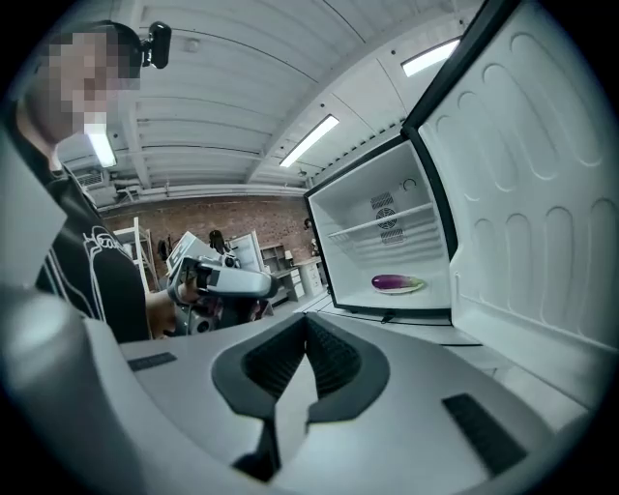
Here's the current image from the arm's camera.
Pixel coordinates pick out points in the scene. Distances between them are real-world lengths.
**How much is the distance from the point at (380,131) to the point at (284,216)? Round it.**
About 3.0 metres apart.

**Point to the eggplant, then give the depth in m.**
(397,283), 0.4 metres

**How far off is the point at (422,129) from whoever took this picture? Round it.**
I'd say 0.2 metres.

